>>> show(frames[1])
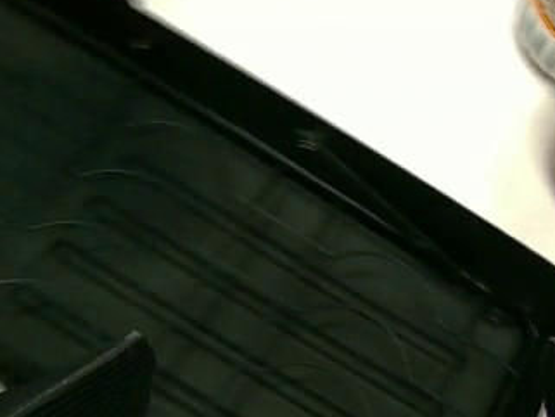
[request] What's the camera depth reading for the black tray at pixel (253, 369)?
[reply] 13.6 inches
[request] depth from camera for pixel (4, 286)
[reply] 13.8 inches
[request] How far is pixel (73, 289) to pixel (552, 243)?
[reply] 11.6 inches
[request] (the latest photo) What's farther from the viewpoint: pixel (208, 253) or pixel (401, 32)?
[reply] pixel (401, 32)
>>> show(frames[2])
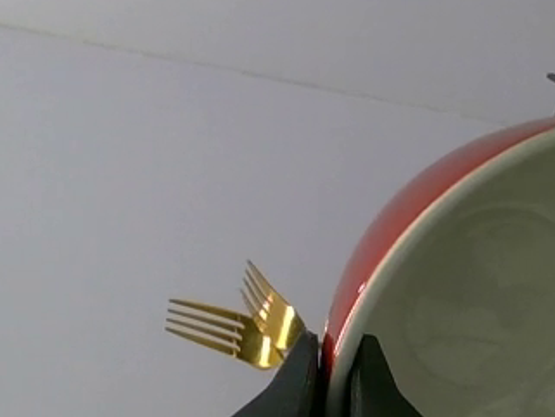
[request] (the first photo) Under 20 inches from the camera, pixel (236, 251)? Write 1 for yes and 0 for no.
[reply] 1
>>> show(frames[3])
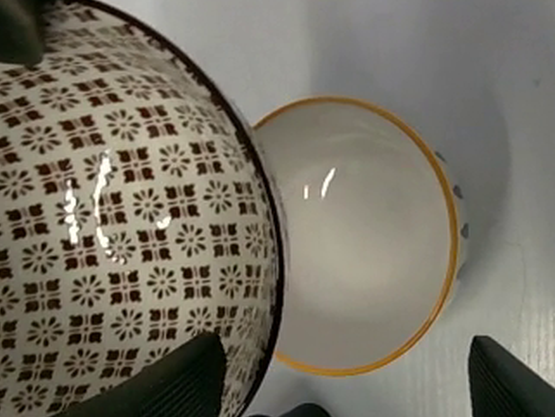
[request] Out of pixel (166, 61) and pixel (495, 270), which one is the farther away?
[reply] pixel (495, 270)
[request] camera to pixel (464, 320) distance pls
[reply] 11.5 inches
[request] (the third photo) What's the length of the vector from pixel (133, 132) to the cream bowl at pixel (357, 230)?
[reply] 6.0 inches
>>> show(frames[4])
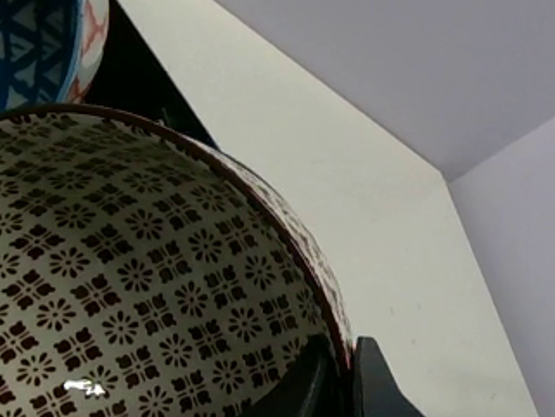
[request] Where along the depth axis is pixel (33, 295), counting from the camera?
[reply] 7.4 inches
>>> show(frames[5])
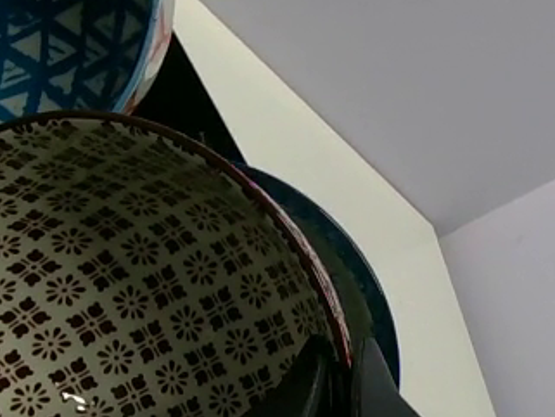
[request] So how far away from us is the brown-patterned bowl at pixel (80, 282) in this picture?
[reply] 7.4 inches
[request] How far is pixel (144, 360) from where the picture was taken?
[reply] 7.5 inches
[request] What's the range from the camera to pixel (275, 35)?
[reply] 26.0 inches
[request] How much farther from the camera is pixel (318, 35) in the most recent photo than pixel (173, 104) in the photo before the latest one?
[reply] 13.8 inches
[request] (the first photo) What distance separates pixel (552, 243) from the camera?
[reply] 17.0 inches
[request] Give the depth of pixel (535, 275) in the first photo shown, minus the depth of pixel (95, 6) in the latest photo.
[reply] 2.8 inches
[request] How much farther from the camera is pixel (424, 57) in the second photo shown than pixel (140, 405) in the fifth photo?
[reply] 12.0 inches
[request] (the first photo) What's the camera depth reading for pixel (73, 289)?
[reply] 13.9 inches
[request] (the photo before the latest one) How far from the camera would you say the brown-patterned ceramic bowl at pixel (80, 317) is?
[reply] 7.5 inches
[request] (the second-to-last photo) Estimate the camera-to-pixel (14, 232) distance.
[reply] 7.1 inches
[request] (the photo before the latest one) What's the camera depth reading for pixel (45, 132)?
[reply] 6.1 inches
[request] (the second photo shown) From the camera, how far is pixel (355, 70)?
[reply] 20.6 inches
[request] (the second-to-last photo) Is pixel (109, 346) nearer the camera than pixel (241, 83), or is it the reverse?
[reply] pixel (109, 346)
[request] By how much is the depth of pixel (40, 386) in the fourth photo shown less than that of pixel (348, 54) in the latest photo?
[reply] 19.7 inches
